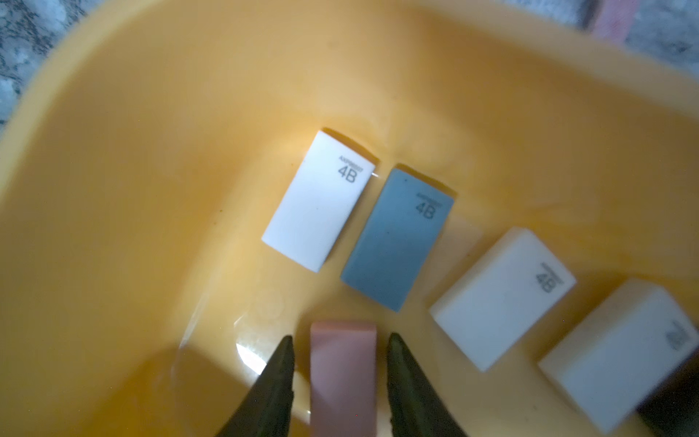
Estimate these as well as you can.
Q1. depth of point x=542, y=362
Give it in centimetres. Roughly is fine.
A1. Somewhere near 9 cm.

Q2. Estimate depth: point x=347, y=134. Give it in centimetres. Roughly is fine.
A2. Close to 9 cm.

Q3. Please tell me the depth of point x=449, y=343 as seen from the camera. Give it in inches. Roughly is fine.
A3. Looks like 4 in.

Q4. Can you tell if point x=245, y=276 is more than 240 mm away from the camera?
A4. No

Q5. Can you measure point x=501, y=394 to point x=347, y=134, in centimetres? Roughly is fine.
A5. Roughly 11 cm in a straight line.

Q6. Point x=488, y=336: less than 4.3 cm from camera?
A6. No

